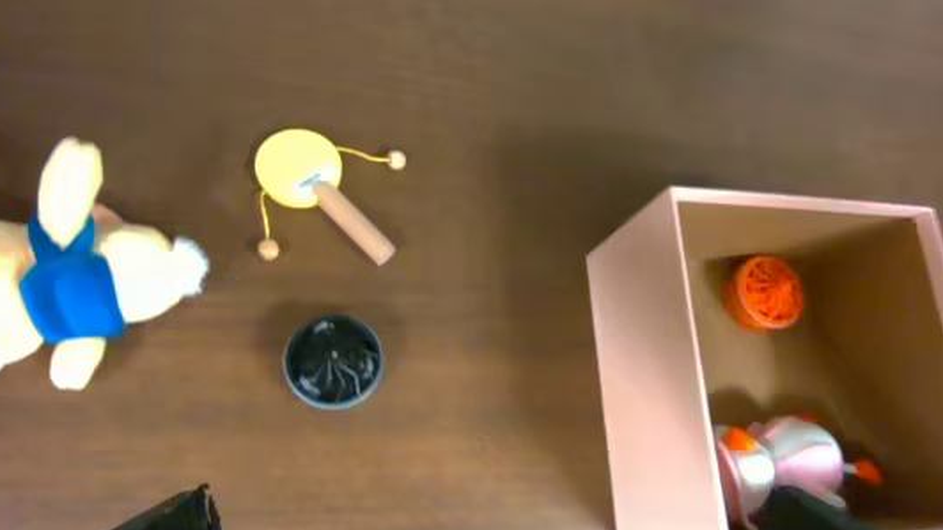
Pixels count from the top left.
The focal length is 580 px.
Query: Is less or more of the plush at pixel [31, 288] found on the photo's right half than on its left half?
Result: less
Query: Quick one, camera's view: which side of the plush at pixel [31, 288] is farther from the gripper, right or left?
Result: left
